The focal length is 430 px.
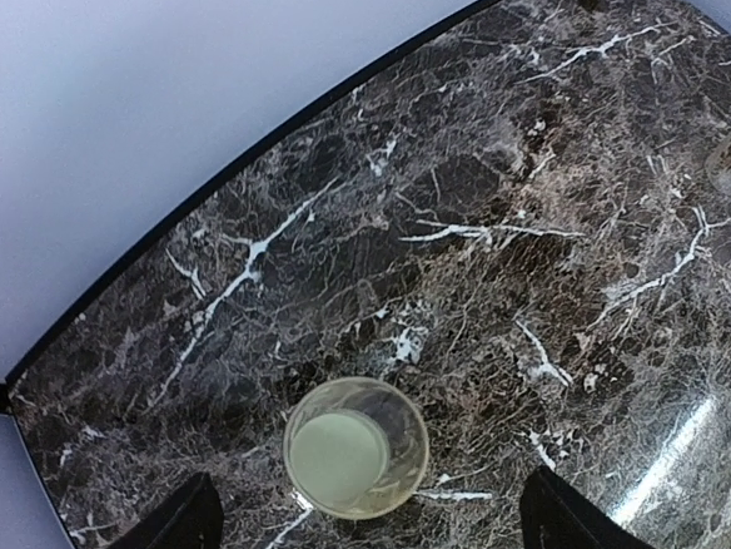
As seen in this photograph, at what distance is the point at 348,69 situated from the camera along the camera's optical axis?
444mm

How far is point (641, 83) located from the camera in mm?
408

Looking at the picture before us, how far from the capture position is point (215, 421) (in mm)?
342

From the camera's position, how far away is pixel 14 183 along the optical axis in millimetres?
267

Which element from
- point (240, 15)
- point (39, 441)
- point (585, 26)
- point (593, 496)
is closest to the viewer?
point (593, 496)

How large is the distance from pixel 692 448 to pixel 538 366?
0.571 ft

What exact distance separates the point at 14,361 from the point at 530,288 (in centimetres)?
58.0

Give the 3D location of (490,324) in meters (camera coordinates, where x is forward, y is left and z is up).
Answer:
(0.344, -0.103, -0.041)

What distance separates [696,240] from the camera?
0.342 metres

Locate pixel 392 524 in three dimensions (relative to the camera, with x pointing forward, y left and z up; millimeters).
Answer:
(301, -22, -198)

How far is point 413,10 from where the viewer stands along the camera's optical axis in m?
0.427

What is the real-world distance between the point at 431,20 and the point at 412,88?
0.378ft

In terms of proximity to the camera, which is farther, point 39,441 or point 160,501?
point 39,441

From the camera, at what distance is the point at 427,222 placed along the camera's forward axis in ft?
1.244

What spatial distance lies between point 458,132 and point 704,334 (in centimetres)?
31.3

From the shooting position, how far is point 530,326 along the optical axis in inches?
13.35

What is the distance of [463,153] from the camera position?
398 millimetres

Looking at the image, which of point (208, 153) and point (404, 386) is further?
point (208, 153)

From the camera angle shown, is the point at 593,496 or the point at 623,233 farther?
the point at 623,233

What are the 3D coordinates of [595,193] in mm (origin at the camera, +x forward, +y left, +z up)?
(370, -222, 77)

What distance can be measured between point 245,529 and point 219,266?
0.239m

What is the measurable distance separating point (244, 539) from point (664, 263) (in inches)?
17.75

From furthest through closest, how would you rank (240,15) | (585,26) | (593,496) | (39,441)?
(585,26) > (39,441) > (240,15) > (593,496)
